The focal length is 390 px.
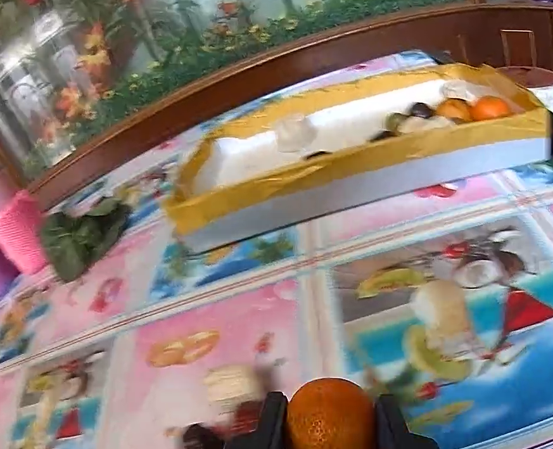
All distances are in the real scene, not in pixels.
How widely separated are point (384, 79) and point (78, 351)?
392mm

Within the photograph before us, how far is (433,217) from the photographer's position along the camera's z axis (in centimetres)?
23.4

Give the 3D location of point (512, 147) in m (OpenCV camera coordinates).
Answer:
(0.161, -0.062, 0.234)

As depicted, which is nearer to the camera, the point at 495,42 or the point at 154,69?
the point at 495,42

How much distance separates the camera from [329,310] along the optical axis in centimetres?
20.6

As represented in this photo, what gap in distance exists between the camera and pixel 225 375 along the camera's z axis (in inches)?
6.72

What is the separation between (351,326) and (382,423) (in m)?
0.10

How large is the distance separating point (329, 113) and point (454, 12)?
3.207 ft

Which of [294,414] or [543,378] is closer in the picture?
[294,414]

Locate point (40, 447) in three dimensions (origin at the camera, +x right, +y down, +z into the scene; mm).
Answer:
(-180, 147, 211)

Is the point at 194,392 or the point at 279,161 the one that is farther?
the point at 279,161

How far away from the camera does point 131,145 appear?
1266 millimetres

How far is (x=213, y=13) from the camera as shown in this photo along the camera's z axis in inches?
45.18

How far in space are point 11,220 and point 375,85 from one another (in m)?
0.47

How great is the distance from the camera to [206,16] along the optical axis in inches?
45.41

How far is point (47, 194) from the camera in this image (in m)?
1.35

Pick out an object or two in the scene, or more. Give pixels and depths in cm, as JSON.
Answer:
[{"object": "long yellow-edged box", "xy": [358, 182], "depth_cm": 25.9}]

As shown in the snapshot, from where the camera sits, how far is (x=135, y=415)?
0.20m
